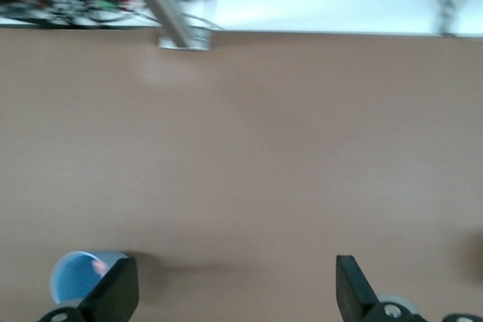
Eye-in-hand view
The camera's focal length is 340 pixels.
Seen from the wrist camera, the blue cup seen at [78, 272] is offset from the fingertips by 25.1 cm to the left.
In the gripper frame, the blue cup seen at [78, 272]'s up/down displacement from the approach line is 17.1 cm down.
